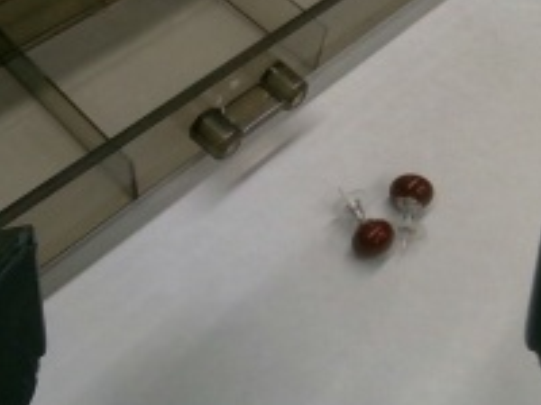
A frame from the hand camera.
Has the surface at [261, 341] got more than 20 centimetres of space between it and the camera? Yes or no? No
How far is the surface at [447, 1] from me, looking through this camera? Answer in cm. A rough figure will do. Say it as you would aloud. Twenty-one centimetres
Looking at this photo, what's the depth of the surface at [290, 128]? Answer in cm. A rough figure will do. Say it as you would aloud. Eighteen centimetres
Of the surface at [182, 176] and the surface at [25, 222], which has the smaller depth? The surface at [25, 222]
